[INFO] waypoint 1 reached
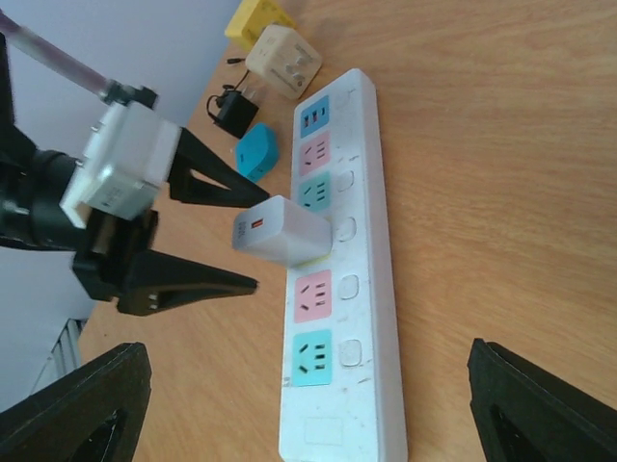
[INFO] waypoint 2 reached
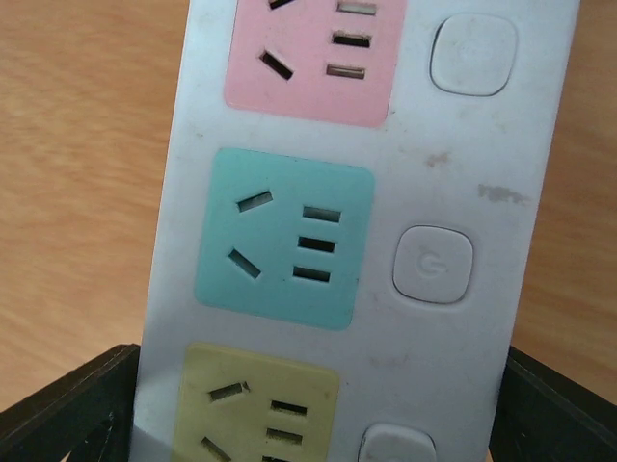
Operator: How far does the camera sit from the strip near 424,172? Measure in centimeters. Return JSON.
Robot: {"answer_cm": 7.4}
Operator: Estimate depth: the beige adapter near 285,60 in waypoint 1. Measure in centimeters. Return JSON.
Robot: {"answer_cm": 39.5}
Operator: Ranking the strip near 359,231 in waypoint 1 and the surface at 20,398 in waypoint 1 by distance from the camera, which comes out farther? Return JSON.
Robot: {"answer": "surface at 20,398 in waypoint 1"}
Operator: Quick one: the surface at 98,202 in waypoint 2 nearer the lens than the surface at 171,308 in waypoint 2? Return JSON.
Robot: {"answer": false}
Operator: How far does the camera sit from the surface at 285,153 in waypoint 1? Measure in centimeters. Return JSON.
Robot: {"answer_cm": 40.8}
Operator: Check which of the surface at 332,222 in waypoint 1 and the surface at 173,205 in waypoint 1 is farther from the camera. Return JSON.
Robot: {"answer": "surface at 173,205 in waypoint 1"}
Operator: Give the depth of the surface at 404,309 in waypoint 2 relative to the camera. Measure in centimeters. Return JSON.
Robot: {"answer_cm": 7.5}
